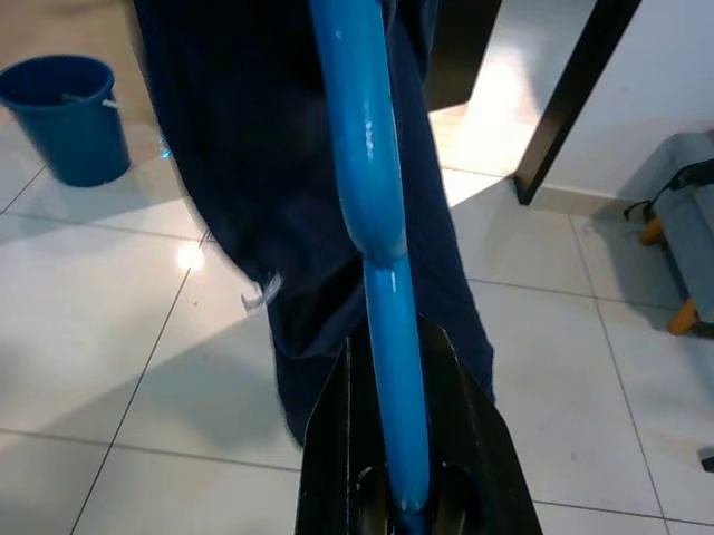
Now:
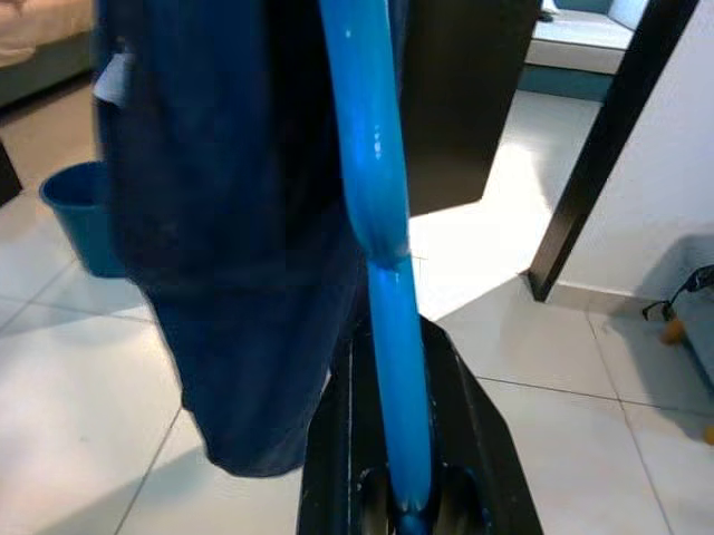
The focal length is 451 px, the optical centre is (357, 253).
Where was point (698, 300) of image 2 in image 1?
[679, 199]
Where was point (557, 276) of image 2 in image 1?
[542, 180]
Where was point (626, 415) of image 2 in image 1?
[599, 310]
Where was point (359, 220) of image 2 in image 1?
on the gripper
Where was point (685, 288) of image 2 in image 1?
[668, 187]
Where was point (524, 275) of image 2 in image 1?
[510, 179]
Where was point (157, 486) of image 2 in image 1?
[154, 385]
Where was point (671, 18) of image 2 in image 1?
out of view
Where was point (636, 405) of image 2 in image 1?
[610, 301]
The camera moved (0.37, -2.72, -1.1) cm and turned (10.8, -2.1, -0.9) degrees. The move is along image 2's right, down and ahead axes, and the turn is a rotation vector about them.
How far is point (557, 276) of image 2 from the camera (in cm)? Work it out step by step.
In image 1: (542, 180)
Lens distortion: small
With the camera's turn undone = (542, 180) rotated by (-10.8, 2.1, 0.9) degrees = (560, 268)
Shift in y = 268 − 276 = -8 px, too small to triangulate
Depth by eye ≈ 126.6 cm
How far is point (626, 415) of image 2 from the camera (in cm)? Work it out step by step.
In image 1: (599, 310)
Lens distortion: small
With the camera's turn undone = (599, 310) rotated by (-10.8, 2.1, 0.9) degrees = (631, 406)
Shift in y = 406 − 415 = -9 px, too small to triangulate
Depth by eye ≈ 104.2 cm
